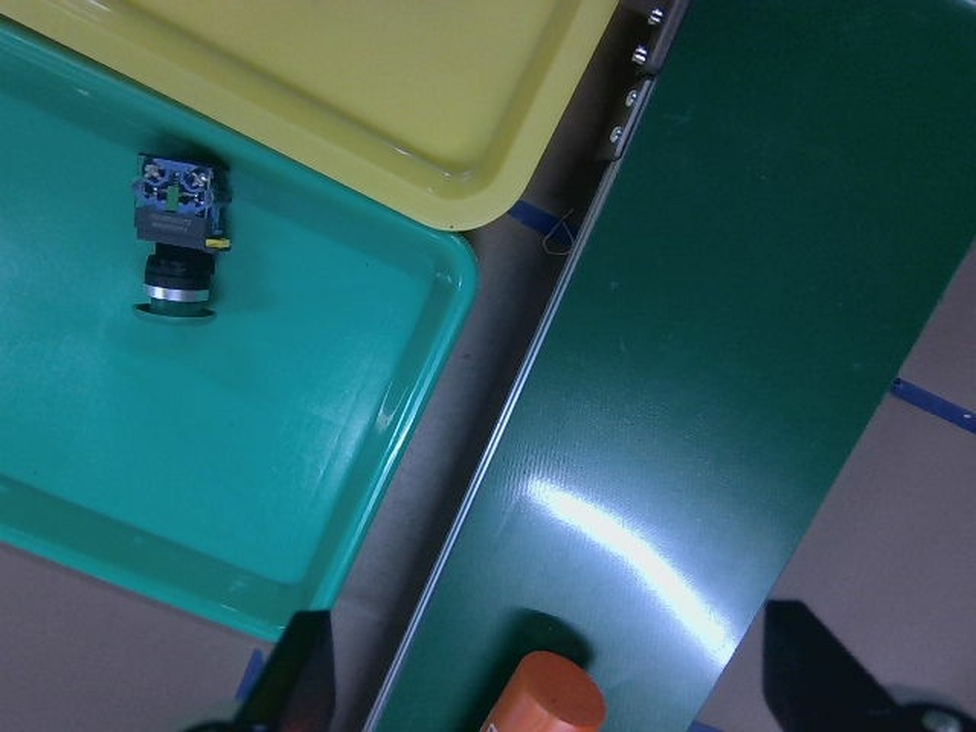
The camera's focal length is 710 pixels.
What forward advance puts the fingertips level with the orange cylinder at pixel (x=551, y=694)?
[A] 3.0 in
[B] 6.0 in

[B]

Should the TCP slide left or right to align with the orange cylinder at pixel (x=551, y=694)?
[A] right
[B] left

[A]

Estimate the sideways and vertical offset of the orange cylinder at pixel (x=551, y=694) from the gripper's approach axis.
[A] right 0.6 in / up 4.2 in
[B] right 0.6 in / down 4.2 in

[B]

